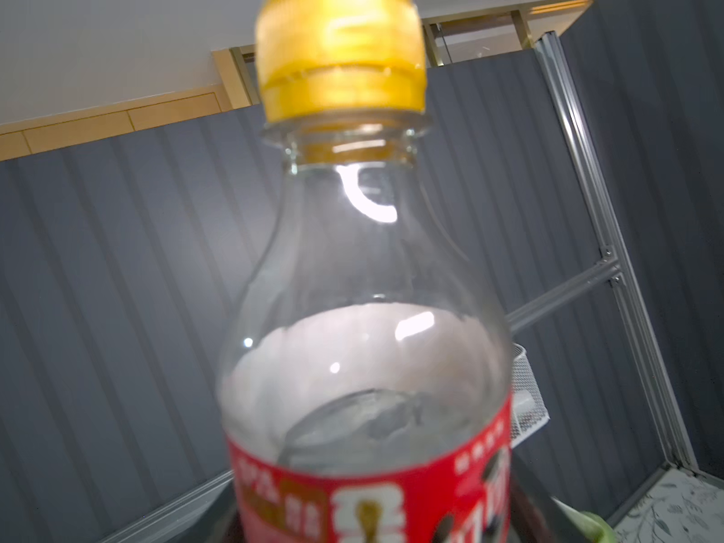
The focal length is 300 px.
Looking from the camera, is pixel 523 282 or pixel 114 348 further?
pixel 523 282

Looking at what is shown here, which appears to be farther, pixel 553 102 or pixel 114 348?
pixel 553 102

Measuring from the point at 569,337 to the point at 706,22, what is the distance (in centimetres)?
52.6

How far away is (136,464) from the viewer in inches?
16.77

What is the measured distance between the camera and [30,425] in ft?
1.321

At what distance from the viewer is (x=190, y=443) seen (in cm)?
44.2

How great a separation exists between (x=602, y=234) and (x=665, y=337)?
24.7cm

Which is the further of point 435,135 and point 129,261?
point 435,135

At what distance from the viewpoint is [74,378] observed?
0.415 metres

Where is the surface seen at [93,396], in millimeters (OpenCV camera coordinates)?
(-346, 150, 419)

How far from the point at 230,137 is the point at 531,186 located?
0.568m

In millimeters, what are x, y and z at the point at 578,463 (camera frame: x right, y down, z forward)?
(460, 378, 614)

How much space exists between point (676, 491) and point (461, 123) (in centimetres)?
83.5

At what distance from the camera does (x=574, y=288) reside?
616mm

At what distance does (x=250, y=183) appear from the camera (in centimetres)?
47.6

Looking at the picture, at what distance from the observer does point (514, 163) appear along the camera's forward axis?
0.602m

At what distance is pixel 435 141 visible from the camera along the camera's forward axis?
0.558 m
